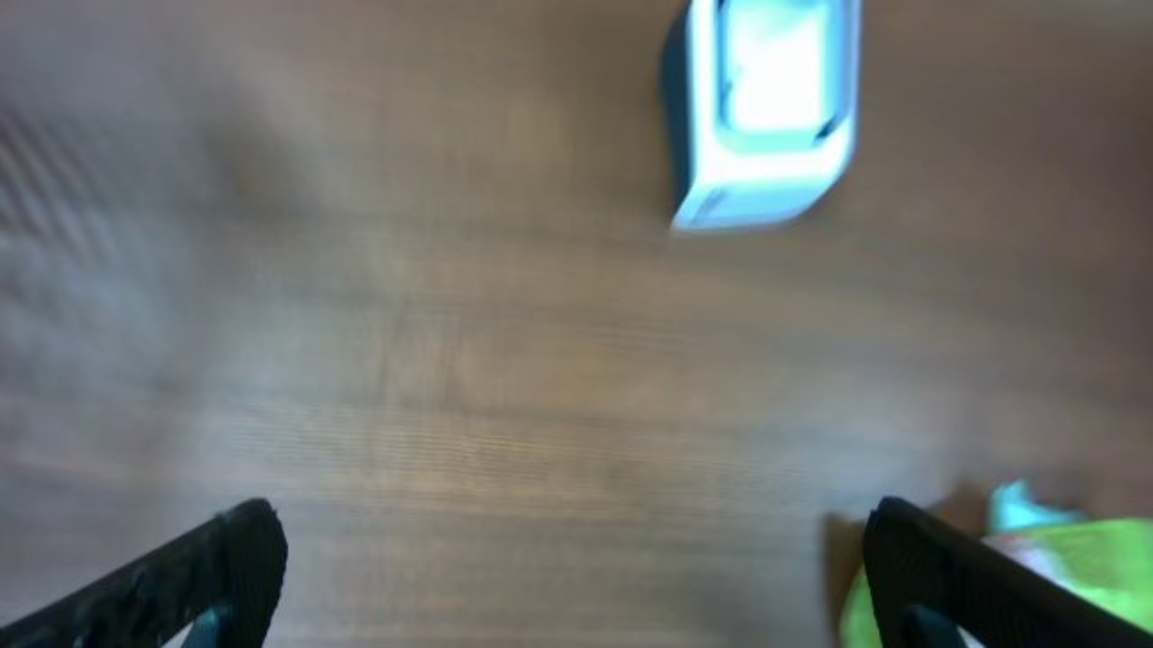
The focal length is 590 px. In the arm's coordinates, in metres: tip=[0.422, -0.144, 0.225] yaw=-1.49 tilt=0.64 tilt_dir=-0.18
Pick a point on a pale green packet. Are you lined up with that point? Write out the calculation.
Pale green packet: pixel (1103, 549)
Spot straight below the gripper: (493, 452)
Error right in the picture ≈ 0.342 m
Error up in the picture ≈ -0.054 m
Picture right, in the arm's axes = (cos(yaw), sin(yaw)) = (cos(-1.49), sin(-1.49)) = (0.081, -0.997)
Picture up, in the arm's axes = (-sin(yaw), cos(yaw)) = (0.997, 0.081)
Move = error right × picture right + error up × picture up = 0.342 × (0.081, -0.997) + (-0.054) × (0.997, 0.081) = (-0.026, -0.345) m
New position = tip + move = (0.422, -0.144) + (-0.026, -0.345) = (0.396, -0.489) m
Distance to move = √((-0.026)² + (-0.345)²) = 0.346 m
Lined up (within 0.02 m)? 0.346 ≥ 0.02, so no
